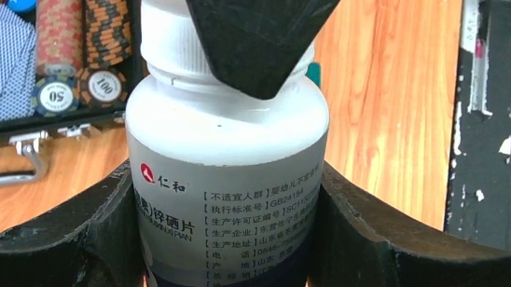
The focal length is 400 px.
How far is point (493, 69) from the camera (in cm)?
32.2
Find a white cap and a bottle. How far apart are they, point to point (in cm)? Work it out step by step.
White cap: at (172, 50), depth ≈ 7.9 cm
Bottle: at (227, 148), depth ≈ 7.9 cm
Gap in the image plane ≈ 2.2 cm
Depth gap = 7.9 - 7.9 = 0.0 cm
Distance = √(gap in the image plane² + depth gap²) = √(2.2² + 0.0²) = 2.2 cm
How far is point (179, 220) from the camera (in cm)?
8.8
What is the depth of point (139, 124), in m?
0.087
